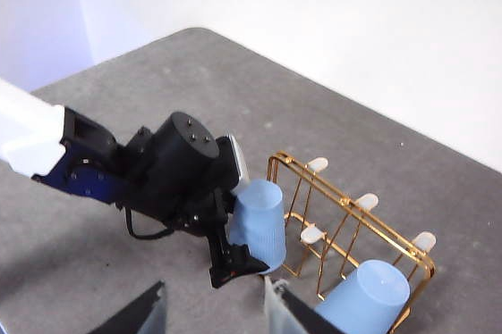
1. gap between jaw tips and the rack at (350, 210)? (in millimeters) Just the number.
346
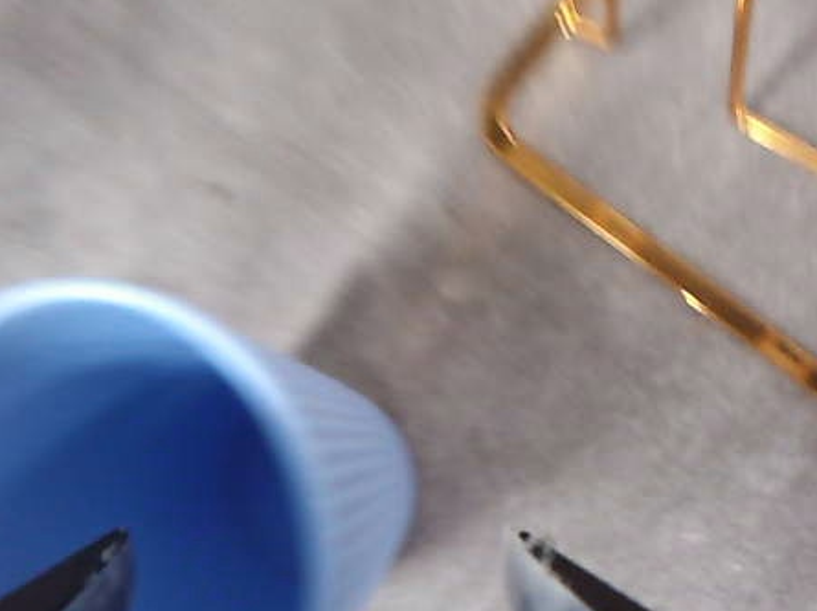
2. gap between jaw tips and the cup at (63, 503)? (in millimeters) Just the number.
69
